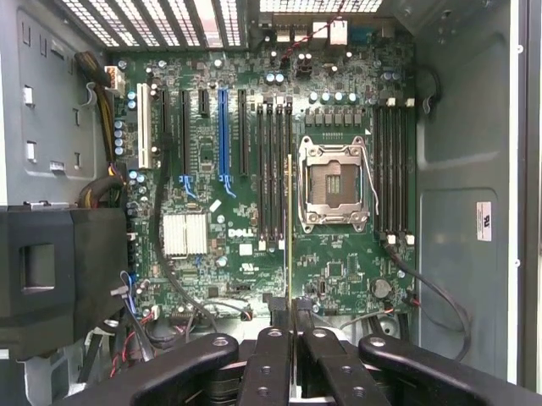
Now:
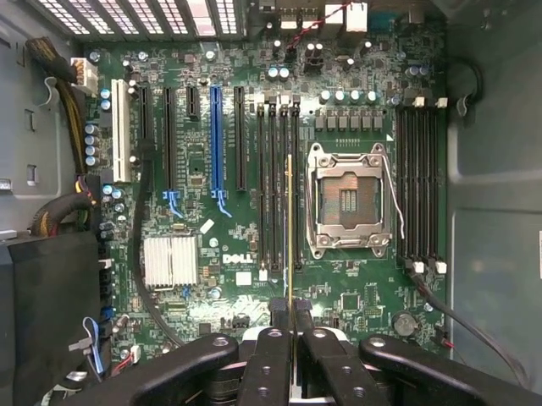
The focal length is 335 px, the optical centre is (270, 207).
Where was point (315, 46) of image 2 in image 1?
[305, 56]
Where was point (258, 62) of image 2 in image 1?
[258, 68]
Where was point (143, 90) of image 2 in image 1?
[163, 92]
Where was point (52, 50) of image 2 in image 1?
[94, 62]
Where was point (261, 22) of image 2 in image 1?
[260, 36]
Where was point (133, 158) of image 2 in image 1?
[154, 148]
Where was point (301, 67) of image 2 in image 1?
[294, 73]
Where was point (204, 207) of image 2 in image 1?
[213, 189]
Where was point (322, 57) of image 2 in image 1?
[311, 65]
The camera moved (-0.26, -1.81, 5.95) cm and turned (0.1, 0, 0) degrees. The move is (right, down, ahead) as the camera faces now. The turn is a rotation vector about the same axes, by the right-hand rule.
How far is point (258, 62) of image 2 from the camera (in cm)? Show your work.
Same point in image 1: (258, 68)
Lens distortion: small
With the camera's turn undone = (258, 68) rotated by (-0.1, 0, 0) degrees = (258, 69)
Disparity in y = 69 - 62 = 7 px, too small to triangulate
Depth ≈ 29.5 cm
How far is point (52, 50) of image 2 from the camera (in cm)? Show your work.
Same point in image 1: (94, 62)
Lens distortion: small
With the camera's turn undone = (94, 62) rotated by (-0.1, 0, 0) degrees = (94, 63)
Disparity in x = 94 - 52 = 42 px
Pixels from centre = 94 - 270 = -176 px
Depth = (focal length * move right - pixels from centre * move ahead) / disparity = (335 * (-0.26) - (-176) * 5.95) / 42 = (-87.1 - (-1047.2)) / 42 = 960.1 / 42 = 22.9 cm
